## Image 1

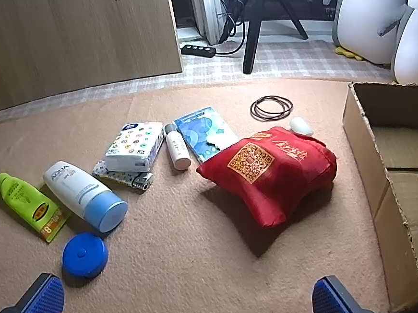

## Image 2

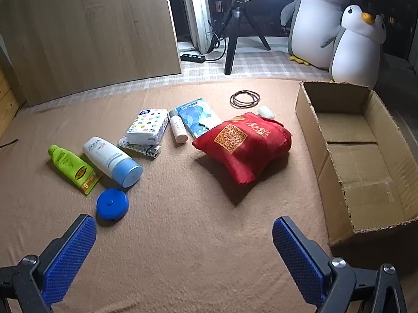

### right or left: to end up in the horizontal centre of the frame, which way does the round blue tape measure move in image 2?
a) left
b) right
b

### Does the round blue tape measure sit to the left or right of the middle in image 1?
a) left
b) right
a

